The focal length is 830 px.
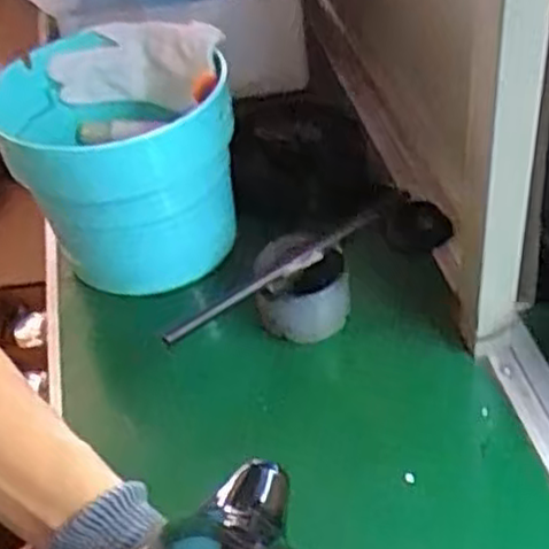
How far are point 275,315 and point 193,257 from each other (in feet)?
0.417

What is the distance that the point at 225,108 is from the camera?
0.697 metres

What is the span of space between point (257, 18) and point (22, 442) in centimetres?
53.0

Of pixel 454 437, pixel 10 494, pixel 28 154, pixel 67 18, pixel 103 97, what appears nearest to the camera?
pixel 10 494

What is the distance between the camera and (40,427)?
1.304 feet

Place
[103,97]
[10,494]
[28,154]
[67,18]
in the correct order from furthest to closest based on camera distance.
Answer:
1. [67,18]
2. [103,97]
3. [28,154]
4. [10,494]

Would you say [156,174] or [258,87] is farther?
[258,87]

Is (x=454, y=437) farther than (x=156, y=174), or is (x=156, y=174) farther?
(x=156, y=174)

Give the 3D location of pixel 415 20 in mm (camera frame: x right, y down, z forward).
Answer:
(143, -256, 842)

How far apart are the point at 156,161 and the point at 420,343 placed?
0.261 meters

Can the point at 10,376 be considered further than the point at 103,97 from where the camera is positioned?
No

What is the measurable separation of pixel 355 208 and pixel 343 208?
0.036 ft

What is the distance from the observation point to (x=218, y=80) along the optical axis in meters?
0.681

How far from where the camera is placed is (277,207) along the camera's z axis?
81.6cm

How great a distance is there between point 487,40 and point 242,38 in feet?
0.786

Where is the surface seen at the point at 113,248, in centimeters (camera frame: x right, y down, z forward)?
(-13.3, -2.0, 71.3)

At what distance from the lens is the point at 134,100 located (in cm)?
76.9

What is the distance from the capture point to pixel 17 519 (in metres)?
0.402

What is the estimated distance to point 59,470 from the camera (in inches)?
15.48

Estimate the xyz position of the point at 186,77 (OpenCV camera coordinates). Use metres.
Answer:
(-0.072, -0.165, 0.723)

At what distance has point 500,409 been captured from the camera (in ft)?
1.914

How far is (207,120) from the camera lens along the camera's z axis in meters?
0.689

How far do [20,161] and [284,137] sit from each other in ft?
0.845
